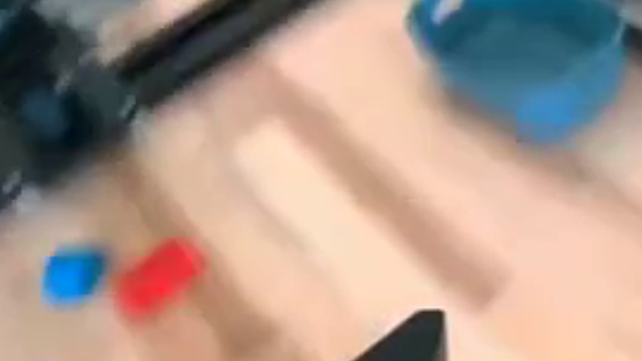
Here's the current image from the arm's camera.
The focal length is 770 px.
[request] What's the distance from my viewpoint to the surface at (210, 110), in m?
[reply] 0.708
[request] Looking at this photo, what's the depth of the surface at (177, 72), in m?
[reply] 0.746
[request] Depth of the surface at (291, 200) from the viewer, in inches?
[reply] 23.3
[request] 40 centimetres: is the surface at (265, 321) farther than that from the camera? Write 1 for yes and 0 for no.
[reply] 1
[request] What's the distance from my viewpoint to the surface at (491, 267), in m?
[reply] 0.480
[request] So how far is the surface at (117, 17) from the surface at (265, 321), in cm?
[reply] 45.5
